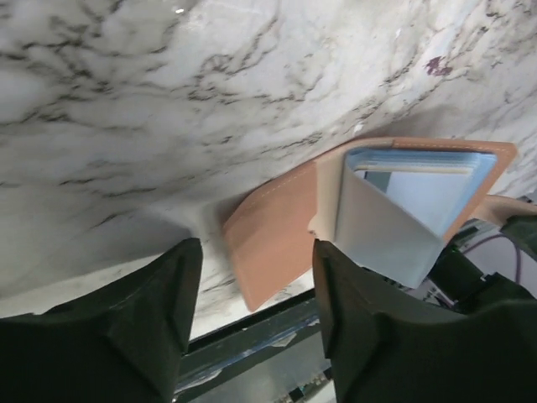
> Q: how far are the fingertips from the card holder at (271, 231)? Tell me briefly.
2.9 cm from the fingertips.
